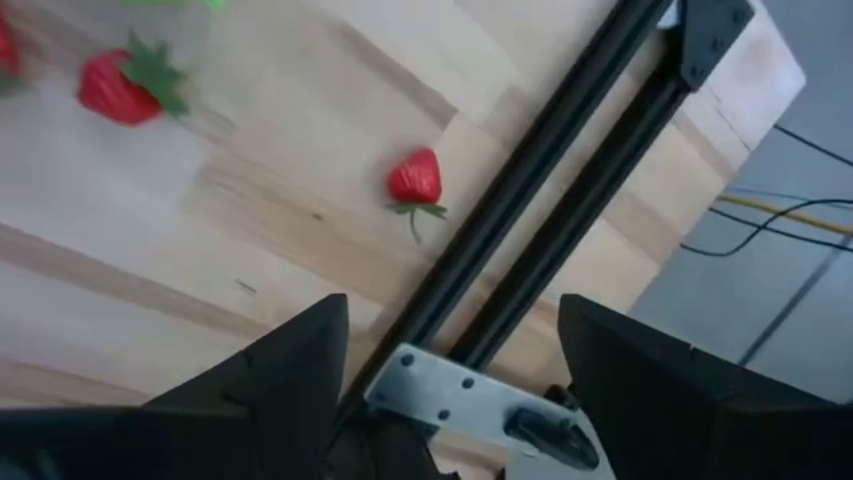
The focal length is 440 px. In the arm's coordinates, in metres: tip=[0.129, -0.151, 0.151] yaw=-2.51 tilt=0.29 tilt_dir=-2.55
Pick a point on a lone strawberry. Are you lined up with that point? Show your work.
Lone strawberry: pixel (416, 178)
Going straight down, the gripper lands at: (363, 173)
Gap right in the picture ~ 0.025 m
Gap up in the picture ~ 0.002 m
Picture right, in the arm's axes = (cos(yaw), sin(yaw)) = (cos(-2.51), sin(-2.51)) = (-0.807, -0.590)
Picture up, in the arm's axes = (-sin(yaw), cos(yaw)) = (0.590, -0.807)
Move = gap right * picture right + gap up * picture up = 0.025 * (-0.807, -0.590) + 0.002 * (0.590, -0.807) = (-0.019, -0.016) m
Goal = tip + move = (0.129, -0.151) + (-0.019, -0.016) = (0.110, -0.167) m
Length of the move = sqrt((-0.019)**2 + (-0.016)**2) = 0.025 m
Lined up (within 0.02 m)? 0.025 >= 0.02, so no
